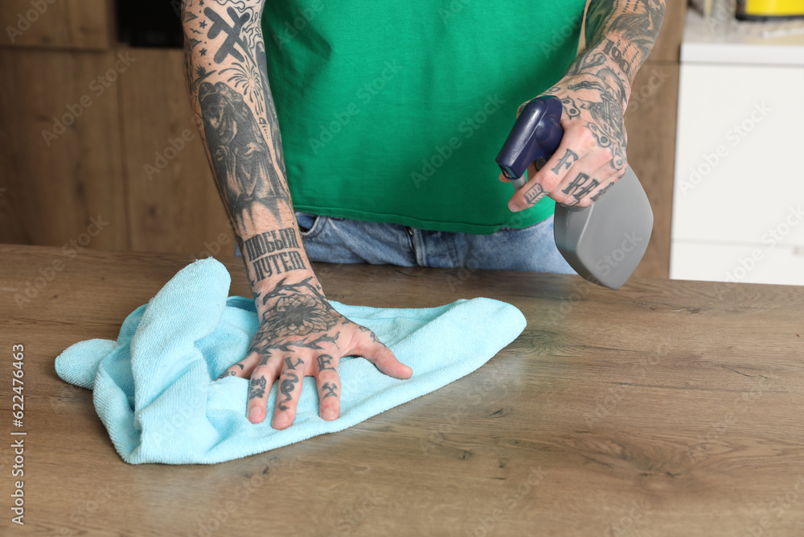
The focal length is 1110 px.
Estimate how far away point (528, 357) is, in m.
0.984
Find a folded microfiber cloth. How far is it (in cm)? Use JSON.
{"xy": [219, 336], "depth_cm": 97.5}
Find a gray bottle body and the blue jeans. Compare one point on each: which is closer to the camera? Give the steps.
Gray bottle body: pixel (607, 233), depth ~ 104.4 cm
Blue jeans: pixel (431, 246), depth ~ 127.5 cm
Depths: 104.4 < 127.5
Closer to the camera: gray bottle body
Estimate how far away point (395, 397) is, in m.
0.898
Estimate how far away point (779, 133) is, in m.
1.840
